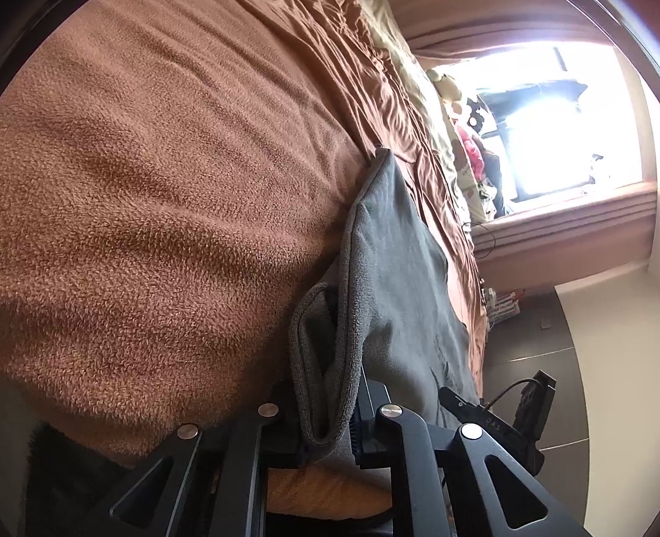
I want the one farther from the camera, the surface at column 403, row 70 or the surface at column 229, row 200. -> surface at column 403, row 70
Is the surface at column 231, row 190 more remote from the camera than the surface at column 500, row 195? True or false? -> false
I'm wondering how far the surface at column 231, row 190 is from the surface at column 229, row 200. Use inches. Just the number. -> 0.2
